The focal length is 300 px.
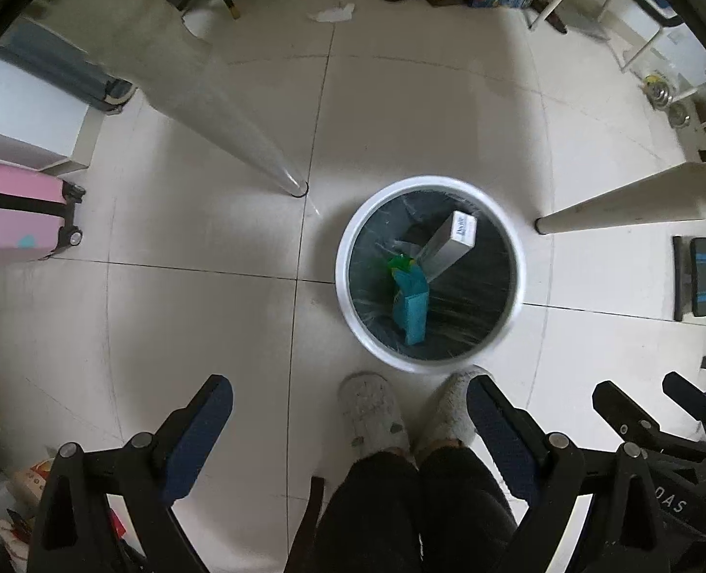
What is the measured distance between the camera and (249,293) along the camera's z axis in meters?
0.62

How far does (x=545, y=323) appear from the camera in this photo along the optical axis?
1.986 ft

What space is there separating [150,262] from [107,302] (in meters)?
0.21

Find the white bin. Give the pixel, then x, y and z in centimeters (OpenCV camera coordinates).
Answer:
(345, 273), at (-0.8, -1.6, 36.2)

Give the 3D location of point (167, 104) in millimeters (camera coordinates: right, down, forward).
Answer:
(-150, -149, 175)

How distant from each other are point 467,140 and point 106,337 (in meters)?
1.09

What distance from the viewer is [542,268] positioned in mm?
601

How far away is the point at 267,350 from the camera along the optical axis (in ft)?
2.04

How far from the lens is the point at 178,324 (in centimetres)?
62.6

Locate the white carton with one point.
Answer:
[448,243]

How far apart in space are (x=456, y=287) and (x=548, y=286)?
313 mm

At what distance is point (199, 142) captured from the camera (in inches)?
24.05

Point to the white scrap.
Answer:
(332,12)

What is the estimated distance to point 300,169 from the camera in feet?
2.00

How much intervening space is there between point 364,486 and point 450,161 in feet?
2.13

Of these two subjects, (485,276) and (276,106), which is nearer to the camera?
(485,276)

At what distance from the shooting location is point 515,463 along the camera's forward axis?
0.07 meters

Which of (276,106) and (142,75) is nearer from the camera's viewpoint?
(142,75)

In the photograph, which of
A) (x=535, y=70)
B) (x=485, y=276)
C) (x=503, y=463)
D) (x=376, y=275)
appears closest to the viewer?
(x=503, y=463)

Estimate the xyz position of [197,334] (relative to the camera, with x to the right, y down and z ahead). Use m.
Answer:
(-0.363, 0.112, 0.625)
